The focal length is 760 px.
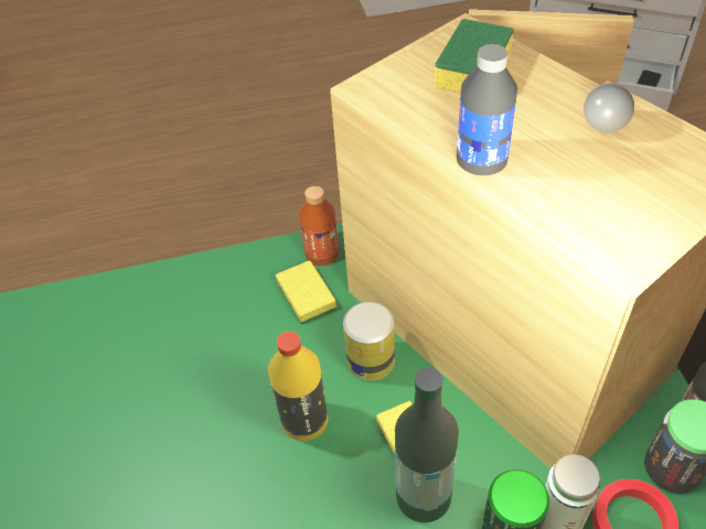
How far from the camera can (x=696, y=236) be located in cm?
77.7

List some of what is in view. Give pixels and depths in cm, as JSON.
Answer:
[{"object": "can", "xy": [370, 341], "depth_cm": 108.2}, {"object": "bottle", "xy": [319, 228], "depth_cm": 124.7}]

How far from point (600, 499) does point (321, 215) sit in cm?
59.4

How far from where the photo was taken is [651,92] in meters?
2.534

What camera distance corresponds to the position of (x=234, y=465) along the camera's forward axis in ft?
3.563

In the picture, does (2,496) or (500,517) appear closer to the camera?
(500,517)

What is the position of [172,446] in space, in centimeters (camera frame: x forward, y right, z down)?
(111.1, -26.2, 26.6)

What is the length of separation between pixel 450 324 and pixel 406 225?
0.160 meters

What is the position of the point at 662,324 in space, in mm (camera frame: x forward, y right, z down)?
(884, 363, 71)

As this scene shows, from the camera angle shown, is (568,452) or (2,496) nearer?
(568,452)

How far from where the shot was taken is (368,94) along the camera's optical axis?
0.959 meters

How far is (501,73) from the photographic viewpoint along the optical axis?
2.523ft

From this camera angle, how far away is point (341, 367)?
3.881ft

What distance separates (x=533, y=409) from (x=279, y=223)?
4.862 ft

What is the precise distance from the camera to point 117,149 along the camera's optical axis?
2.641 m

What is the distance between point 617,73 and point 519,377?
0.473 m

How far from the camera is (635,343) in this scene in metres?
0.845

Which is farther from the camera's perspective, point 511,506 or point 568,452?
point 568,452
